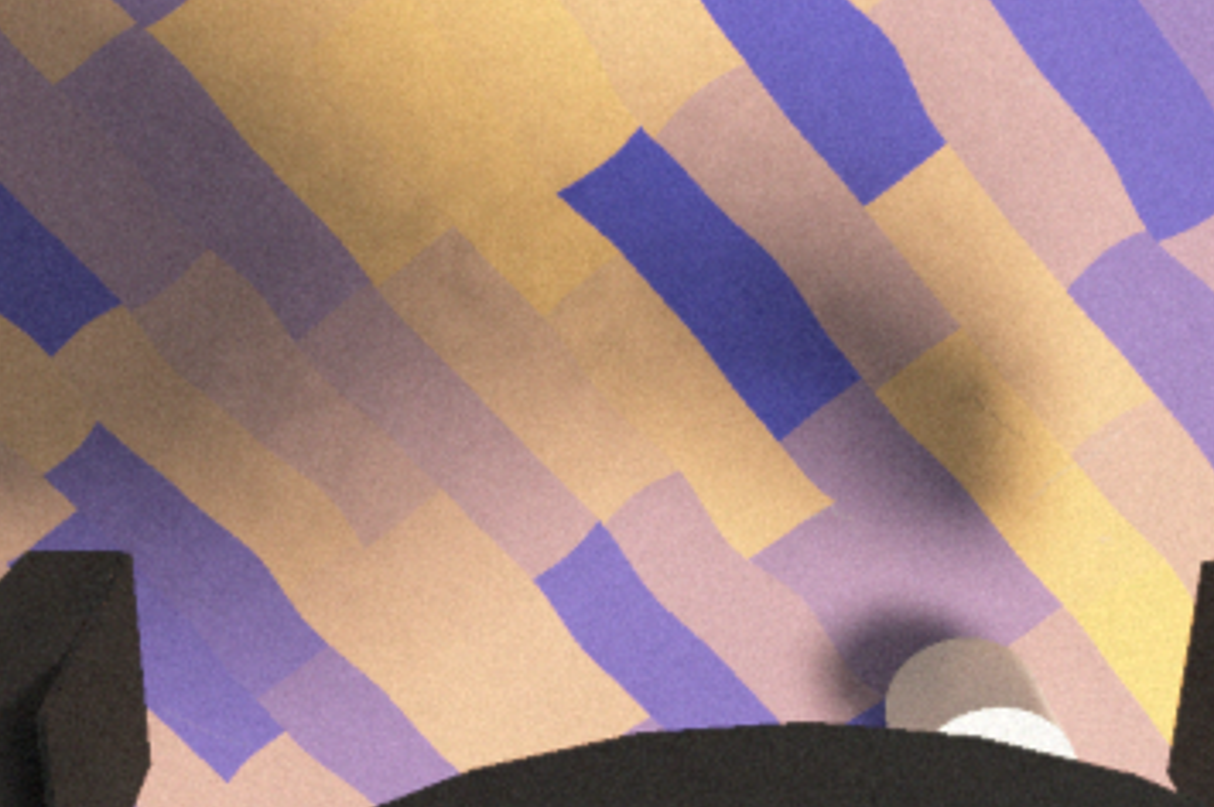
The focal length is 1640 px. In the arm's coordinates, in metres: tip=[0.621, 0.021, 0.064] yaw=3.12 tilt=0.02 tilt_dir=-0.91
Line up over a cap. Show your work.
Cap: at (976, 695)
Where the gripper would land: (645, 520)
Gap right in the image ≈ 0.031 m
Gap up in the image ≈ -0.012 m
Image right, in the arm's axes = (cos(yaw), sin(yaw)) = (cos(3.12), sin(3.12)) = (-1.000, 0.022)
Image up, in the arm's axes = (-sin(yaw), cos(yaw)) = (-0.022, -1.000)
Move = gap right × image right + gap up × image up = 0.031 × (-1.000, 0.022) + (-0.012) × (-0.022, -1.000) = (-0.031, 0.013) m
New position = tip + move = (0.621, 0.021) + (-0.031, 0.013) = (0.590, 0.034) m
Length of the move = √((-0.031)² + 0.013²) = 0.034 m
Lined up before moving (within 0.02 m)? 0.034 ≥ 0.02, so no
